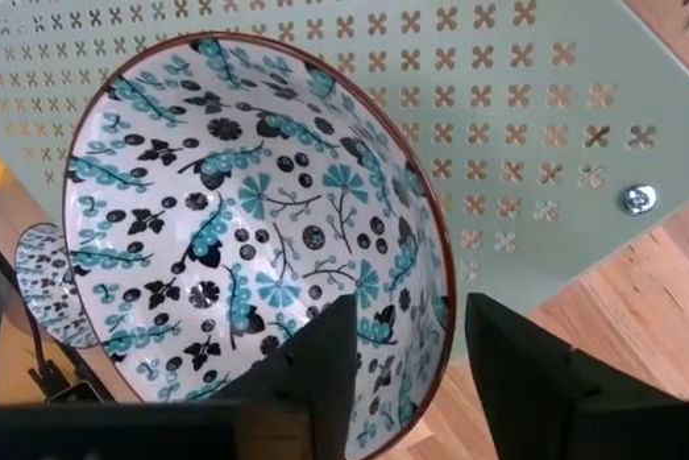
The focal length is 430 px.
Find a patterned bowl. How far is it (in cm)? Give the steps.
Location: (44, 276)
Endpoints: (30, 228), (67, 344)
Apparent size = √((67 - 30)² + (344 - 228)²) = 122 px
Real size ≈ 11.3 cm
Distance from the camera = focal length × real size / apparent size = 430 × 11.3 / 122 = 39.8 cm
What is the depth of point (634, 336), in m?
0.275
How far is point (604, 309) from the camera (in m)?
0.278
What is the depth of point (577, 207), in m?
0.127
